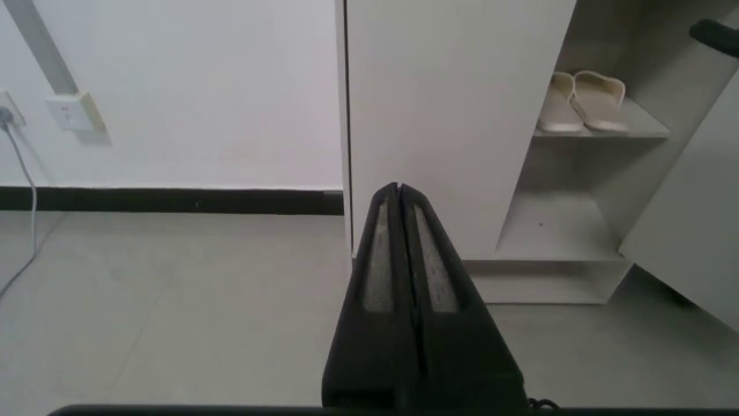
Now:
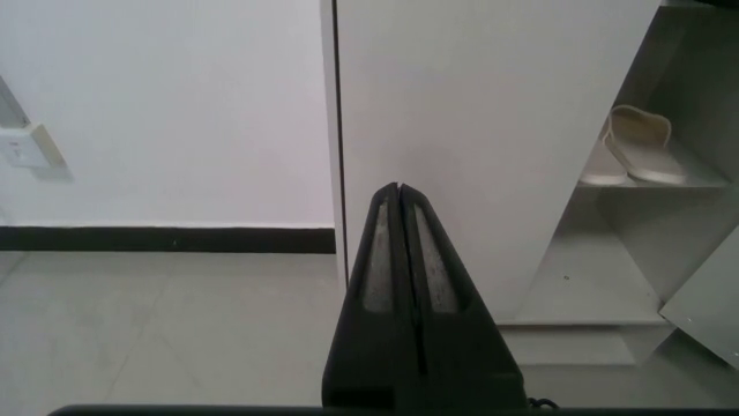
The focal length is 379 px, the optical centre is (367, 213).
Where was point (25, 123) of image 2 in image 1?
[75, 91]
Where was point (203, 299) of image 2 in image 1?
[224, 250]
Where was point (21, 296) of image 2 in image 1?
[65, 247]
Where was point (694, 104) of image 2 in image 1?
[644, 70]
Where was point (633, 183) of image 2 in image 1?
[588, 131]
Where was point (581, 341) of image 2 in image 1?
[555, 283]
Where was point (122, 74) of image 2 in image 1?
[161, 47]
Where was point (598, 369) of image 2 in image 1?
[570, 306]
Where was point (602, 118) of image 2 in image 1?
[551, 66]
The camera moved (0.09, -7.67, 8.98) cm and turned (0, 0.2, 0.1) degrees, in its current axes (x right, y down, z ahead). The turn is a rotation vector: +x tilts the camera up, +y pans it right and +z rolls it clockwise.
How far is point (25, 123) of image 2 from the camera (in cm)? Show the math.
In image 1: (75, 91)
Lens distortion: small
Without the rotation = (75, 91) rotated by (0, -0.2, -0.1) degrees = (73, 91)
Shift in x = 73 - 25 = 48 px
Pixels from centre = 73 - 367 = -294 px
Depth = (focal length × move right - pixels from centre × move ahead) / shift = (379 × 0.09 - (-294) × 8.98) / 48 = (34.11 - (-2640.12)) / 48 = 2674.23 / 48 = 55.7 cm
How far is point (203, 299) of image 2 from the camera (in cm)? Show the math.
In image 1: (224, 250)
Lens distortion: small
Without the rotation = (224, 250) rotated by (0, -0.2, -0.1) degrees = (223, 250)
Shift in y = 250 - 299 = -49 px
Pixels from centre = 250 - 213 = 37 px
Depth = (focal length × move down - pixels from centre × move ahead) / shift = (379 × (-7.67) - 37 × 8.98) / (-49) = (-2906.93 - 332.26) / (-49) = -3239.19 / (-49) = 66.1 cm
